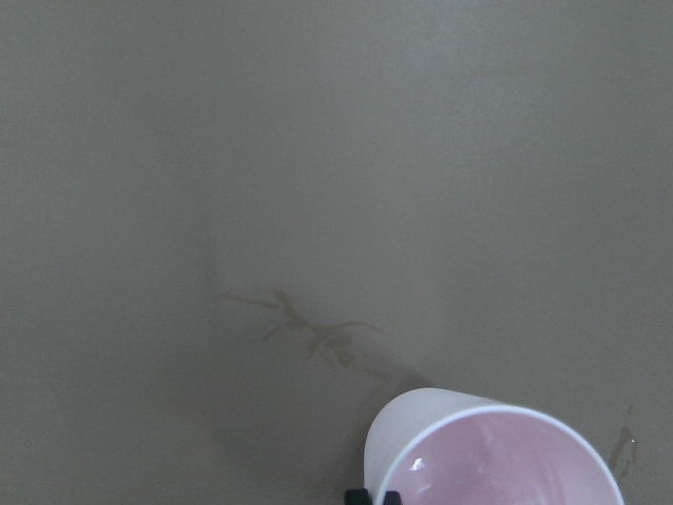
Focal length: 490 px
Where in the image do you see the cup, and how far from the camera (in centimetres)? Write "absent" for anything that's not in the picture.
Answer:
<494, 453>, 21.2 cm
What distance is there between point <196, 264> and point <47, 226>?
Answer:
The vector from point <196, 264> to point <47, 226> has a length of 7.0 cm.
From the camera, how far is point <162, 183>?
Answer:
The estimated depth of point <162, 183> from the camera is 23.7 cm.
